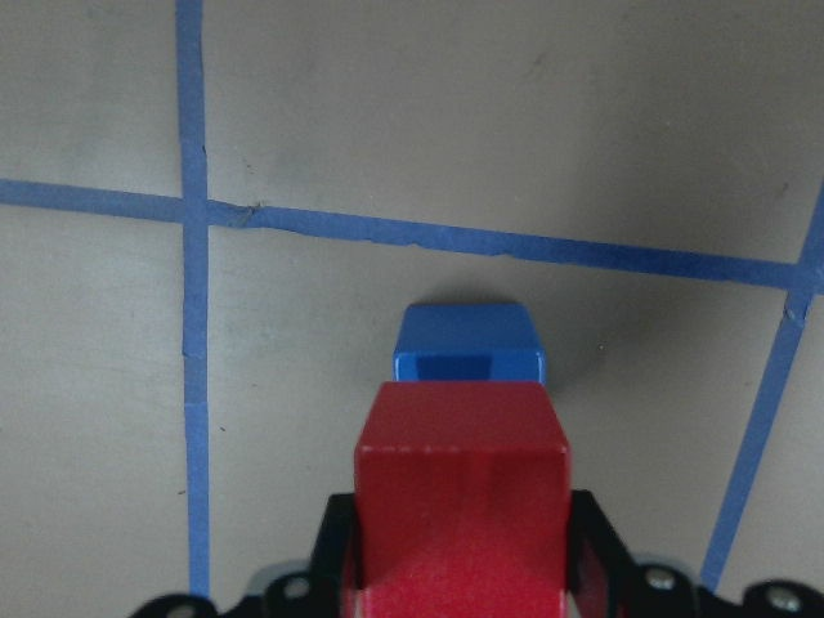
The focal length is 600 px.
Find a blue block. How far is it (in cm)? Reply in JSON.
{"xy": [468, 345], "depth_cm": 20.0}
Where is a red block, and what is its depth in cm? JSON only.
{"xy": [461, 491], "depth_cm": 14.2}
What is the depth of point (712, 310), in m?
0.236
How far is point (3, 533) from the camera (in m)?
0.290
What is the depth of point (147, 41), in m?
0.216
